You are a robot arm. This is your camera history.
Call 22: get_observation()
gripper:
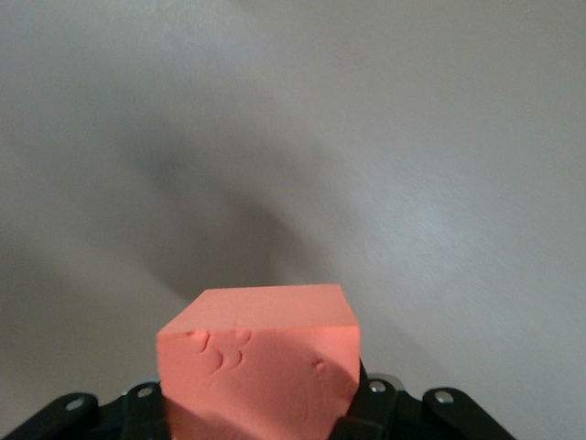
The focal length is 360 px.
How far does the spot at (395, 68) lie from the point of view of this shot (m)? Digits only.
0.221
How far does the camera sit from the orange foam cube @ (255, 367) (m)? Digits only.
0.102
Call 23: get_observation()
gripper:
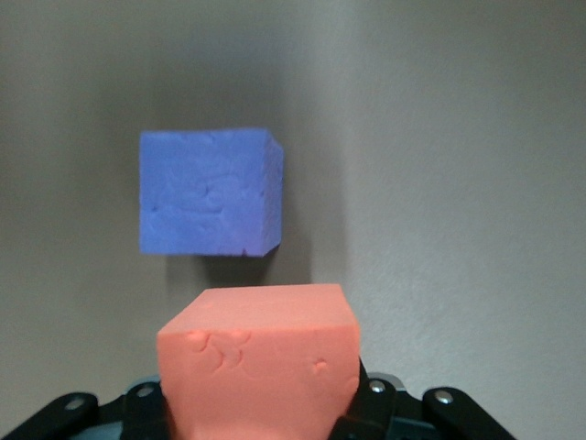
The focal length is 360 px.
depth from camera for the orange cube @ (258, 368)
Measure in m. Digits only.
0.102
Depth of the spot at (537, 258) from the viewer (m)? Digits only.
0.210
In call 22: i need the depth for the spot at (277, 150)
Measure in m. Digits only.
0.231
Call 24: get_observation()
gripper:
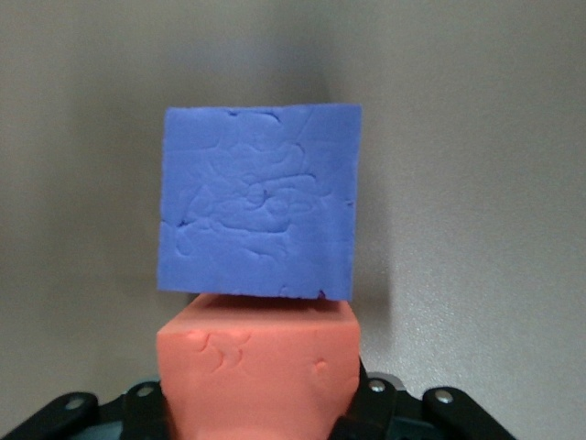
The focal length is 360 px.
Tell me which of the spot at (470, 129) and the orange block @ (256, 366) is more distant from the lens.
spot at (470, 129)
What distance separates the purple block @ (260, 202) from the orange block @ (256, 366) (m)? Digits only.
0.048
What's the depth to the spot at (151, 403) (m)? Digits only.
0.105
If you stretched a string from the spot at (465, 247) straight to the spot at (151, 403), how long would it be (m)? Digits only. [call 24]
0.137
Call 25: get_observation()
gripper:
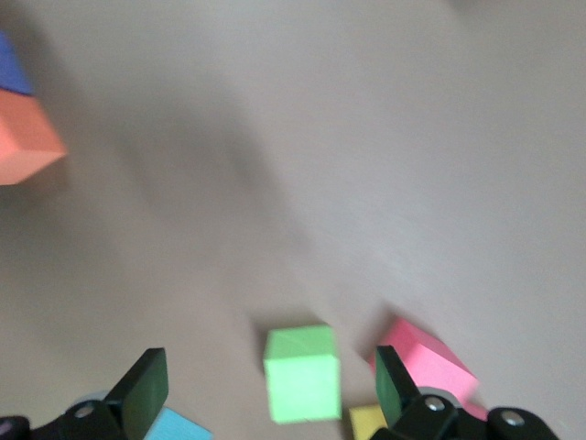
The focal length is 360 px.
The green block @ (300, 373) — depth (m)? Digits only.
0.303
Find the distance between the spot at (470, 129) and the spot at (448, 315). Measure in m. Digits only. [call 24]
0.084
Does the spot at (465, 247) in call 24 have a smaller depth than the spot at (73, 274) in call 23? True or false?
True.
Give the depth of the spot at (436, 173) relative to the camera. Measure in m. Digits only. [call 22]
0.227
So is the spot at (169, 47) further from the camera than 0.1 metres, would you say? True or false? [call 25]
True.
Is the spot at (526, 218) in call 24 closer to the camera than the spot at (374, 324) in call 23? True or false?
True.
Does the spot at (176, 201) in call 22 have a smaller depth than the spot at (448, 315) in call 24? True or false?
False.
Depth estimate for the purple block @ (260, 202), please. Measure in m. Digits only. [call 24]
0.106
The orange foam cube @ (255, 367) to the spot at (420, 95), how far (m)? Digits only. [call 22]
0.193
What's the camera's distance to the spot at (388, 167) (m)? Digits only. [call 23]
0.214
